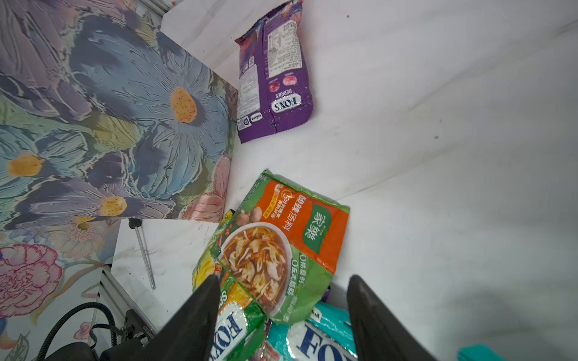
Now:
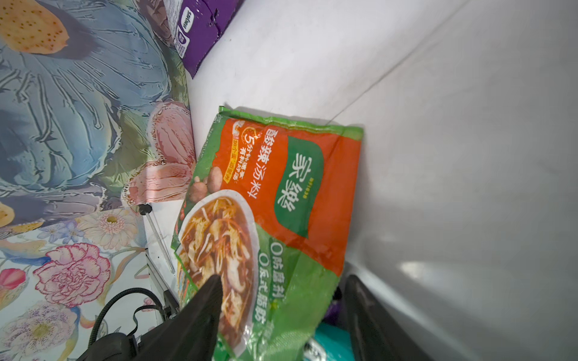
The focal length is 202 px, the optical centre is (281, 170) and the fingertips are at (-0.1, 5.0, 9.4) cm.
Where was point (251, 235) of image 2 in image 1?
[286, 250]
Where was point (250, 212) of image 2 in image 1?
[285, 238]
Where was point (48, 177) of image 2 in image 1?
[154, 190]
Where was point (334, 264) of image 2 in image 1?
[330, 269]
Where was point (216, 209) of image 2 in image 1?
[255, 233]
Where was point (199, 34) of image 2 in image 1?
[260, 125]
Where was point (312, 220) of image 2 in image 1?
[322, 247]
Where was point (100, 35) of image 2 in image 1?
[208, 113]
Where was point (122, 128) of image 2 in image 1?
[203, 168]
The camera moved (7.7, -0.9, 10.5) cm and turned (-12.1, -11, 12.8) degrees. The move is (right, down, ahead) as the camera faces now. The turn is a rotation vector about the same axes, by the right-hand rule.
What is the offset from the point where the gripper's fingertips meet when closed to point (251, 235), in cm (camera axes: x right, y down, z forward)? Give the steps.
Same point in image 1: (286, 250)
Lens distortion: small
With the camera's turn undone = (286, 250) rotated by (12.1, 11, -12.8) degrees = (337, 198)
Parallax in x = 337 - 251 = 86 px
Pixels from centre = 337 - 281 = 56 px
Depth = (focal length · move right - pixels from centre · move ahead) / parallax = (202 · 7.7 - 56 · 10.5) / 86 = (1555.4 - 588) / 86 = 967.4 / 86 = 11.2 cm
Right of the camera ≈ -1.7 cm
Down from the camera ≈ 3.4 cm
From the fingertips = (right, down, depth) - fingertips = (-1.7, 3.4, 11.2) - (-0.1, 5.0, 9.4) = (-1.6, -1.6, 1.8) cm
Between the fingers? no
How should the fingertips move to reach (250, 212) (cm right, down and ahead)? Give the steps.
Same point in image 1: (285, 238)
Lens distortion: small
With the camera's turn undone = (285, 238) rotated by (12.1, 11, -12.8) degrees = (333, 188)
Parallax in x = 333 - 250 = 83 px
Pixels from centre = 333 - 281 = 52 px
Depth = (focal length · move right - pixels from centre · move ahead) / parallax = (202 · 7.7 - 52 · 10.5) / 83 = (1555.4 - 546) / 83 = 1009.4 / 83 = 12.2 cm
Right of the camera ≈ -1.8 cm
Down from the camera ≈ 2.4 cm
From the fingertips = (right, down, depth) - fingertips = (-1.8, 2.4, 12.2) - (-0.1, 5.0, 9.4) = (-1.7, -2.6, 2.8) cm
Between the fingers? no
